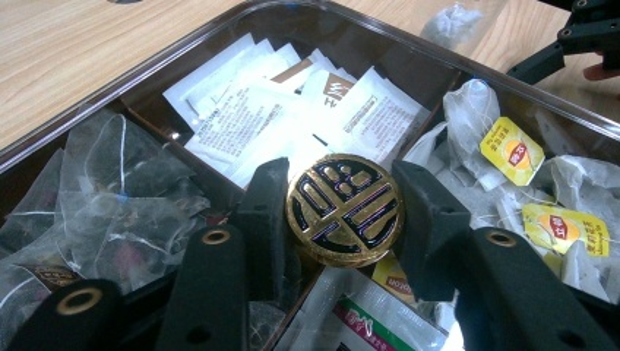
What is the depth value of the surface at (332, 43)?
20.8 centimeters.
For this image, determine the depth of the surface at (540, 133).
16.3 centimeters.
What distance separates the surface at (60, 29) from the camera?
27.1 centimeters.
